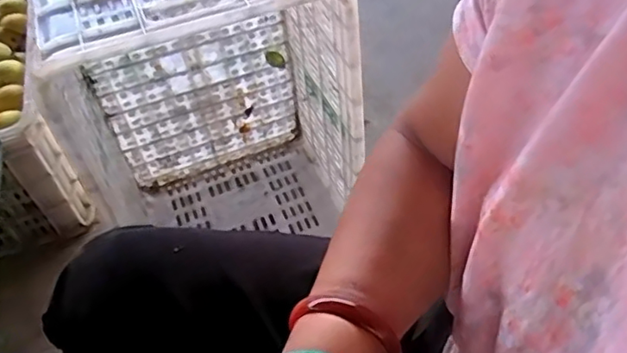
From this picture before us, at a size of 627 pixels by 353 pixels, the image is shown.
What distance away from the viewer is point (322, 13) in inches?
29.14

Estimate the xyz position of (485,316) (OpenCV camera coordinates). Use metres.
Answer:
(0.102, 0.082, 0.346)

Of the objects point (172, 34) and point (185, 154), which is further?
point (185, 154)

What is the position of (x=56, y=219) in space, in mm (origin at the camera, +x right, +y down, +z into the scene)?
(-435, 71, 1063)

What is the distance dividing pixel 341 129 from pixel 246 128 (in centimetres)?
27.3

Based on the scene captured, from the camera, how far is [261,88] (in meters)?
1.04

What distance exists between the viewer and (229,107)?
1.04m

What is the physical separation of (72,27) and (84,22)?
0.01 m

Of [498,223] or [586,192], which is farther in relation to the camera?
[498,223]

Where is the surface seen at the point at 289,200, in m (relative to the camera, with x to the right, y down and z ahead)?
(-0.041, 0.042, 1.074)

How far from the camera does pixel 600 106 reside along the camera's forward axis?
23.8 cm

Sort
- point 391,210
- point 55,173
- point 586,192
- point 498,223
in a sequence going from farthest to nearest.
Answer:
point 55,173 → point 391,210 → point 498,223 → point 586,192

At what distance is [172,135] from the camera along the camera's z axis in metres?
1.05

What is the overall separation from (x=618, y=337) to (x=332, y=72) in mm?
615

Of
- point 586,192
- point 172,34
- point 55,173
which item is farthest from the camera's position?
point 55,173

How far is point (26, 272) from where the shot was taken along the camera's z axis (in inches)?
40.04

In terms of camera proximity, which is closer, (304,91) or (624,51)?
(624,51)

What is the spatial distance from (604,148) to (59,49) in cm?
54.0

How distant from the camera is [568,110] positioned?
0.815 feet

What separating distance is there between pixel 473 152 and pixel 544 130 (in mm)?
64

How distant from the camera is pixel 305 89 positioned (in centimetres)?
98.5

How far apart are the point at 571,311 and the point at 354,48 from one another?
473 mm

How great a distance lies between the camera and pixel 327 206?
41.67 inches
